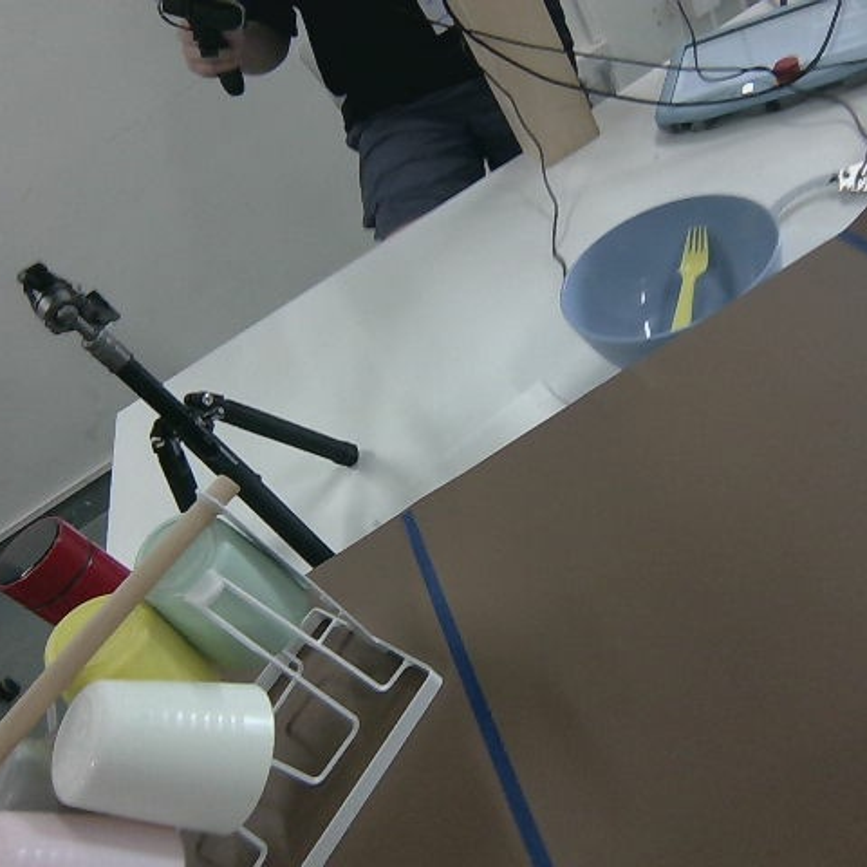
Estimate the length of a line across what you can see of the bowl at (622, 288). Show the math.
Real span ≈ 18.9 cm
Edge pixels: (573, 326), (765, 208)
Span in the image = sqrt((765 - 573)^2 + (326 - 208)^2) = 225 px
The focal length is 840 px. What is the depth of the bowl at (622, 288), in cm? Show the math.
Distance from the camera = focal length * real span / span in the image = 840 * 18.9 / 225 = 70.6 cm
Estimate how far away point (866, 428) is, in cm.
50.7
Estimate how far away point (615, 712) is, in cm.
45.7
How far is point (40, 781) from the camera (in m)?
0.389
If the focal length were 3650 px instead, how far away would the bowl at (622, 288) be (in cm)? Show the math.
Distance from the camera = focal length * real span / span in the image = 3650 * 18.9 / 225 = 306.6 cm
